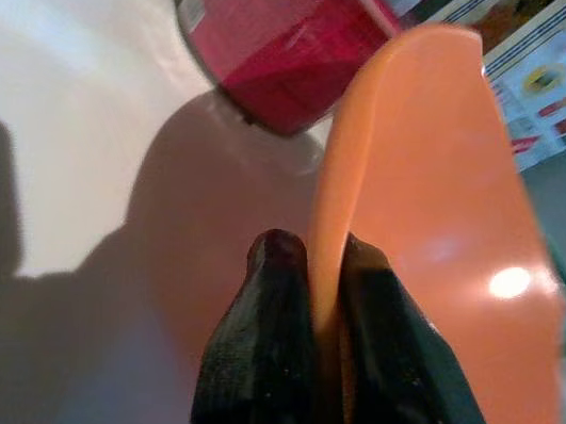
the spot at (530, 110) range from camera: 272 mm.
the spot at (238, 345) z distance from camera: 64 mm.
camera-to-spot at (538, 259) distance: 229 mm.
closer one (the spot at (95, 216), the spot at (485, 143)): The spot at (95, 216).
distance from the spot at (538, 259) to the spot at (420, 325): 197 mm.
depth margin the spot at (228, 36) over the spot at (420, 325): 136 mm.
